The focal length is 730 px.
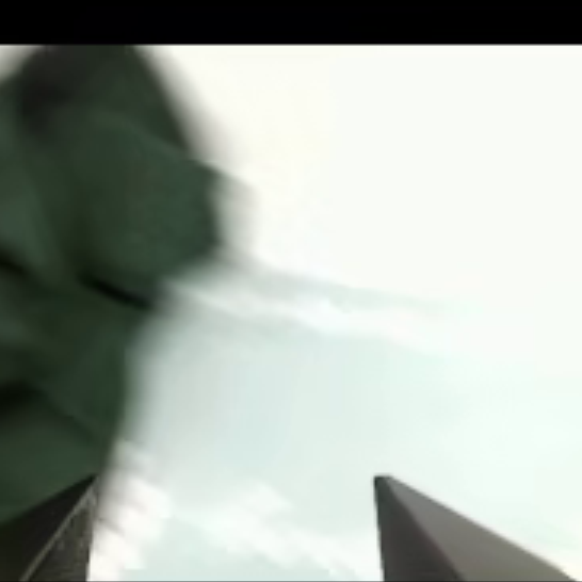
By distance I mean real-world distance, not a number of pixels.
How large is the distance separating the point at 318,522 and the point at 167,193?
0.173 meters

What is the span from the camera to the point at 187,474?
14.15 inches

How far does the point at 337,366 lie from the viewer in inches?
12.95

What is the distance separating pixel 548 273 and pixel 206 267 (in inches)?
5.56

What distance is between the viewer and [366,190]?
0.305 metres

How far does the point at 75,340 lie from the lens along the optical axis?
1.142 feet

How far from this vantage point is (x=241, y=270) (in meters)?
0.324

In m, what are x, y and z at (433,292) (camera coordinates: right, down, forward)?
(0.059, 0.001, 0.312)

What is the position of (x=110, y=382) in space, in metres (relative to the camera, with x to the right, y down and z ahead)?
(-0.089, 0.045, 0.352)

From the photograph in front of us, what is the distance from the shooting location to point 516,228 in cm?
29.8

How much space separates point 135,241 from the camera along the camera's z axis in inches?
12.88

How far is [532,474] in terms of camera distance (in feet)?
1.073

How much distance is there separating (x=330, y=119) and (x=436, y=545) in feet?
0.625

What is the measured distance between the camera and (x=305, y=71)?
0.296 meters

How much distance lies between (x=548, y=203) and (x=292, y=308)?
11.0cm

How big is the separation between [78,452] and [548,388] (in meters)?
0.226

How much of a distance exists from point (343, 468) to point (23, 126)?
212 mm

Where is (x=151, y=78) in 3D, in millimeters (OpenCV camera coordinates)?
(-57, -87, 306)
